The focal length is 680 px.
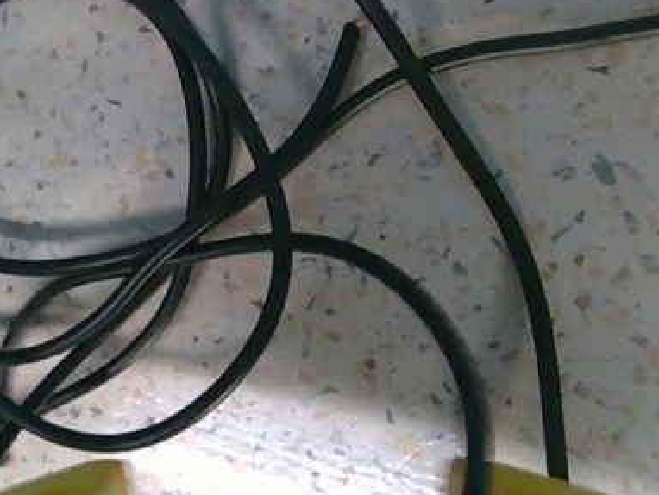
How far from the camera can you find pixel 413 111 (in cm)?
11.7

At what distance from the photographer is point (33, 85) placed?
13.1 centimetres

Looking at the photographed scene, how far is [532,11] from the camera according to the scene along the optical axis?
11.1 cm

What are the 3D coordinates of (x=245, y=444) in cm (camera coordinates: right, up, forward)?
(-1.6, -3.8, 13.0)

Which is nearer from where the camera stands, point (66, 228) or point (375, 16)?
point (375, 16)

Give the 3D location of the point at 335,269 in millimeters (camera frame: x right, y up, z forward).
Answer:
(1, -4, 123)

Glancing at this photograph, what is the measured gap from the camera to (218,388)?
12.3cm

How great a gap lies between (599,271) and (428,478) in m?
0.047

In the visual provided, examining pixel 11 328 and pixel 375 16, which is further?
pixel 11 328

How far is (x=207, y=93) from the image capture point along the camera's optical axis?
12.3cm

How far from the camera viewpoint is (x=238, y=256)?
0.415ft

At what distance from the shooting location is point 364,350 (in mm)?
123

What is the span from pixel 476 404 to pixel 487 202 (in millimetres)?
35

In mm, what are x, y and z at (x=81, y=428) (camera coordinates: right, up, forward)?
(-52, -38, 138)

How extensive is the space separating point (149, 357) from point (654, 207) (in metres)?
0.095

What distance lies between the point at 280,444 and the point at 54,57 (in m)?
0.088

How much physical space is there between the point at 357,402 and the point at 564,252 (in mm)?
45

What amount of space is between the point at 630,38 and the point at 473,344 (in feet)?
0.180

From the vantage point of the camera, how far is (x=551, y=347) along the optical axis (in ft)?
0.377

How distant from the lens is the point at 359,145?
0.119 m
